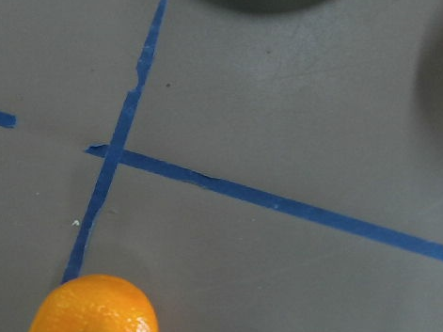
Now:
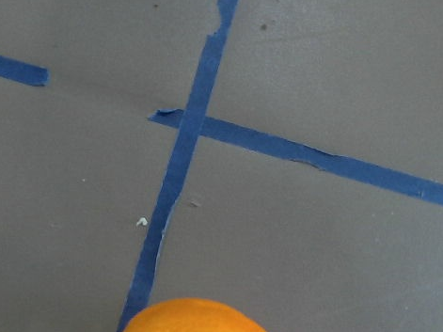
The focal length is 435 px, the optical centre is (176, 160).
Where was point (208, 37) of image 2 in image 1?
[128, 92]
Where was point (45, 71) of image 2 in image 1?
[14, 117]
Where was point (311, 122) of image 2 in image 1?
[199, 154]
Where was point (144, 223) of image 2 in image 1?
[77, 224]
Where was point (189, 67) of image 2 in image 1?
[114, 114]
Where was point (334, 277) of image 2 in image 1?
[208, 264]
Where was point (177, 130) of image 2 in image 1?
[103, 159]
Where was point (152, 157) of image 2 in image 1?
[85, 178]
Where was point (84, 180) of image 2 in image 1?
[37, 193]
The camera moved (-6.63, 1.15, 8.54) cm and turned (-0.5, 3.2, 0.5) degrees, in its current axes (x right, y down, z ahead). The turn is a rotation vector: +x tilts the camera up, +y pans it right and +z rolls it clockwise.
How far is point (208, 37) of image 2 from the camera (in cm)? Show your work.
In image 1: (128, 92)
Lens distortion: small
Corrected for the turn = (128, 92) rotated by (0.5, -3.2, -0.5) degrees = (103, 88)
Disparity in x = 103 − 208 = -105 px
Pixels from centre = 103 − 176 = -73 px
Depth = (focal length × move right − pixels from centre × move ahead) ÷ disparity = (435 × (-6.63) − (-73) × 8.54) ÷ (-105) = (-2884.05 − (-623.42)) ÷ (-105) = -2260.63 ÷ (-105) = 21.5 cm
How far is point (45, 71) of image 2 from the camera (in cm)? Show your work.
In image 1: (14, 117)
Lens distortion: small
Corrected for the turn = (14, 117) rotated by (0.5, -3.2, -0.5) degrees = (-15, 114)
Disparity in x = -15 − 45 = -60 px
Pixels from centre = -15 − 176 = -191 px
Depth = (focal length × move right − pixels from centre × move ahead) ÷ disparity = (435 × (-6.63) − (-191) × 8.54) ÷ (-60) = (-2884.05 − (-1631.14)) ÷ (-60) = -1252.91 ÷ (-60) = 20.9 cm
